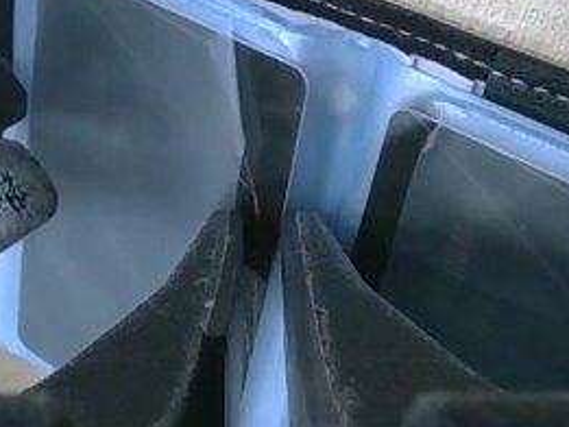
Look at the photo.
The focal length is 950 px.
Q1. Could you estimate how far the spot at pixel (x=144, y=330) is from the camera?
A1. 3.8 in.

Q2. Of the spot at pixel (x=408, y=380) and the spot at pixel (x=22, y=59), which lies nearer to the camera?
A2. The spot at pixel (x=408, y=380).

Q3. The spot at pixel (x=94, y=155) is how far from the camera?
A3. 6.9 in.

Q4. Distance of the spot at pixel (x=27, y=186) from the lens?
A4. 5.3 in.

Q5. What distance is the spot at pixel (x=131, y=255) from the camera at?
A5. 7.2 in.

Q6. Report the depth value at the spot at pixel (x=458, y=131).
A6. 5.3 in.

